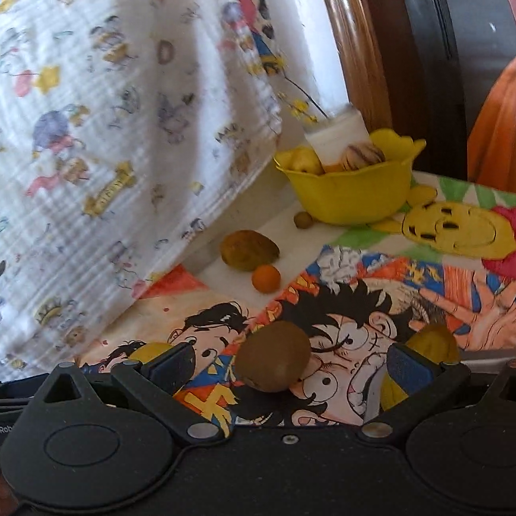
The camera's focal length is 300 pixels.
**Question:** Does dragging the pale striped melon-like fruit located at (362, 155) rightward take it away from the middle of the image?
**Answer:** Yes

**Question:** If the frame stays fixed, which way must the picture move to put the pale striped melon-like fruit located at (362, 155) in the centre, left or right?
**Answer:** Left

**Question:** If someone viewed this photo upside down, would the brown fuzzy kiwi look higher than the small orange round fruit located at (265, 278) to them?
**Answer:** Yes

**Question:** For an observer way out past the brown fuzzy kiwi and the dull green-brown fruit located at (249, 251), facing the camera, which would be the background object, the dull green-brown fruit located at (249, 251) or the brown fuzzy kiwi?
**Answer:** The brown fuzzy kiwi

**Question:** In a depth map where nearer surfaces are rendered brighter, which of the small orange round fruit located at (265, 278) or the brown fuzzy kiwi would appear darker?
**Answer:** The small orange round fruit

